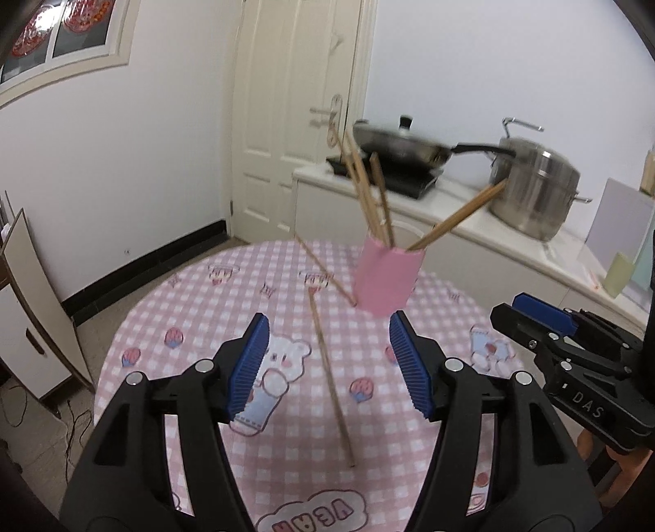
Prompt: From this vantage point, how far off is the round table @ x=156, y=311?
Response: That's 0.286 meters.

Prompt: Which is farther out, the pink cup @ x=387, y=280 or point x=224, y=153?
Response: Point x=224, y=153, by depth.

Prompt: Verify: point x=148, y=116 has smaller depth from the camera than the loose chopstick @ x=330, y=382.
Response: no

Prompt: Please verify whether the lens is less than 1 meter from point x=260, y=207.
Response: no

